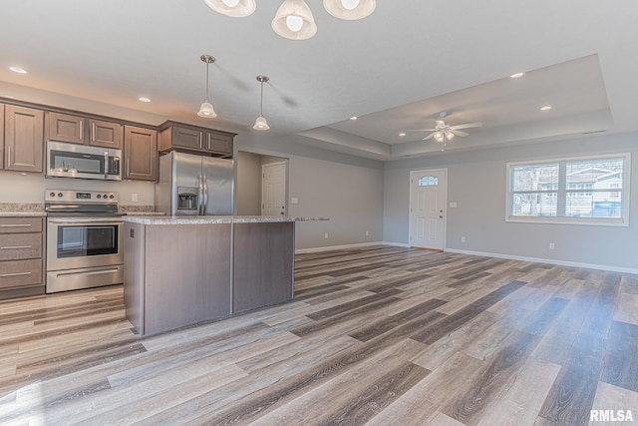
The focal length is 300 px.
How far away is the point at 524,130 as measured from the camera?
5777 millimetres

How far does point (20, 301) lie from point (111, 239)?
3.43 feet

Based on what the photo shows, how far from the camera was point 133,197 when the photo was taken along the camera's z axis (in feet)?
14.9

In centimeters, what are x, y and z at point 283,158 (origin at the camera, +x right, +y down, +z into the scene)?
(-78, -121, 660)

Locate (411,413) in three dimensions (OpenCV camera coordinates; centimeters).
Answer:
(48, 104, 155)

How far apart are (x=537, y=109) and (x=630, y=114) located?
1110 mm

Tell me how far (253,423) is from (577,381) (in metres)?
1.99

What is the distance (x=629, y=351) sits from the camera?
2266 millimetres

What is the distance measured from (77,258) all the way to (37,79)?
2149 mm

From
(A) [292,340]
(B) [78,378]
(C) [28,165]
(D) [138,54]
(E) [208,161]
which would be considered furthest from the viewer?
(E) [208,161]

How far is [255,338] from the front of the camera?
239 cm

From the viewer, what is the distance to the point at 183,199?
4383 millimetres

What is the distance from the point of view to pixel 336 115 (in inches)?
182

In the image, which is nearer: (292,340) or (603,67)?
(292,340)

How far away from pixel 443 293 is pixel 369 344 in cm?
182

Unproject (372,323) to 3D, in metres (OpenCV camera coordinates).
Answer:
(0.49, 1.01, 2.74)

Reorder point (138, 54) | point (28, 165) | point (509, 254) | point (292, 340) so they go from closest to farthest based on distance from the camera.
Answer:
point (292, 340) < point (138, 54) < point (28, 165) < point (509, 254)

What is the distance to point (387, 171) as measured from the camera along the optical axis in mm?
8836

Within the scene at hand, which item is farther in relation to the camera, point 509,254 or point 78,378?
point 509,254

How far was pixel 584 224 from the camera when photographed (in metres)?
5.68

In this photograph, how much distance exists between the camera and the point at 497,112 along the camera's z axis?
5137mm

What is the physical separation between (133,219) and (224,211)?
2274 mm
